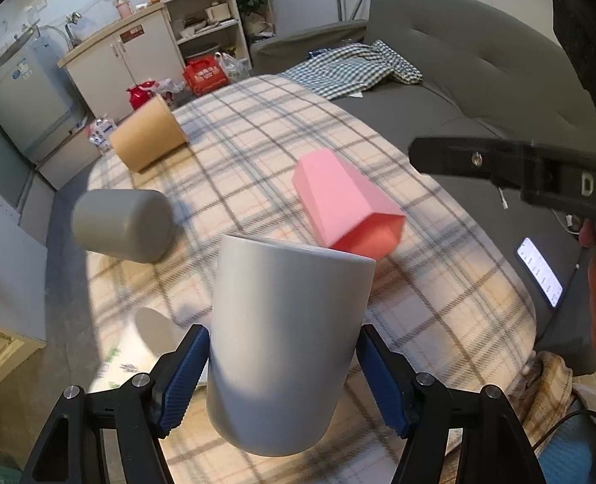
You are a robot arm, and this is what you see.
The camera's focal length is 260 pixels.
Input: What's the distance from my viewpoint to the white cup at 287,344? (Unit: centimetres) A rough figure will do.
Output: 9 cm
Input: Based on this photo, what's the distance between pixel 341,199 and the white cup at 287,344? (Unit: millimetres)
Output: 115 mm
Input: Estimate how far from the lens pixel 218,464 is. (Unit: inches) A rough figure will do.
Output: 5 in
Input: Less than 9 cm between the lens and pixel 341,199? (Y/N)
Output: N
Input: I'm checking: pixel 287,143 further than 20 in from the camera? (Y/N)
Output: N
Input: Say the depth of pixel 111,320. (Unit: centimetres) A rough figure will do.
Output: 20 cm
